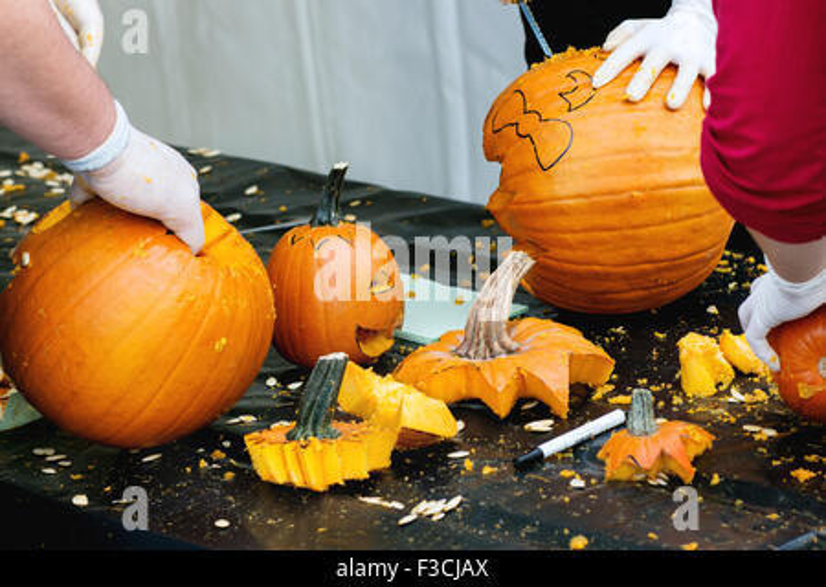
Measured end to end, the black marker is approximately 12 cm.
A string stretched from the black marker near [571, 437] to the large orange pumpkin near [602, 188] would measure 37 cm.
For the large orange pumpkin near [602, 188], the width is 32 cm.
The longest visible dimension of the pumpkin stem near [494, 312] is 13 cm.
The pumpkin stem near [494, 312] is roughly 4 cm across.
The real-world width of the carved pumpkin piece near [505, 354] is close to 22 cm.
